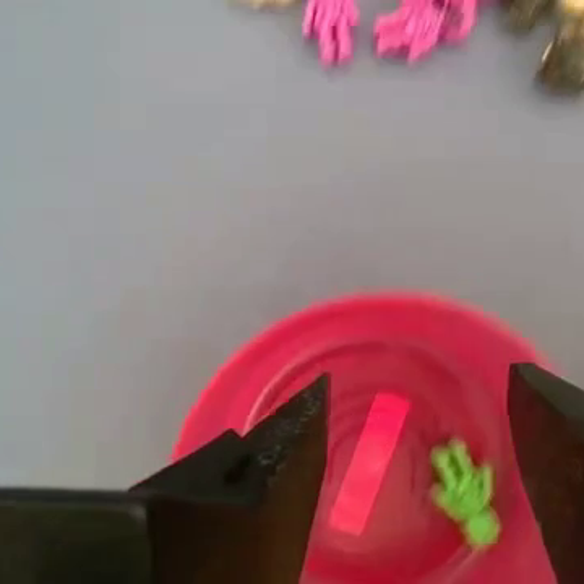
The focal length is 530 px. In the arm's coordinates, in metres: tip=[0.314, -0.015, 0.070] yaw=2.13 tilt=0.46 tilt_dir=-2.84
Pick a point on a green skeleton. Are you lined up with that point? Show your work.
Green skeleton: pixel (464, 492)
Where the gripper would land: (364, 373)
Gap right in the image ≈ 0.032 m
Gap up in the image ≈ -0.039 m
Image right, in the arm's axes = (cos(yaw), sin(yaw)) = (cos(2.13), sin(2.13)) = (-0.531, 0.848)
Image up, in the arm's axes = (-sin(yaw), cos(yaw)) = (-0.848, -0.531)
Move = gap right × image right + gap up × image up = 0.032 × (-0.531, 0.848) + (-0.039) × (-0.848, -0.531) = (0.016, 0.048) m
New position = tip + move = (0.314, -0.015) + (0.016, 0.048) = (0.330, 0.033) m
Length of the move = √(0.016² + 0.048²) = 0.051 m
Lined up (within 0.02 m)? 0.051 ≥ 0.02, so no
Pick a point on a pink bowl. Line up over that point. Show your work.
Pink bowl: pixel (370, 349)
Where the gripper would land: (364, 373)
Gap right in the image ≈ 0.002 m
Gap up in the image ≈ 0.008 m
Image right, in the arm's axes = (cos(yaw), sin(yaw)) = (cos(2.13), sin(2.13)) = (-0.531, 0.848)
Image up, in the arm's axes = (-sin(yaw), cos(yaw)) = (-0.848, -0.531)
Move = gap right × image right + gap up × image up = 0.002 × (-0.531, 0.848) + 0.008 × (-0.848, -0.531) = (-0.008, -0.003) m
New position = tip + move = (0.314, -0.015) + (-0.008, -0.003) = (0.306, -0.018) m
Length of the move = √((-0.008)² + (-0.003)²) = 0.009 m
Lined up before the move (within 0.02 m)? 0.009 < 0.02, so yes
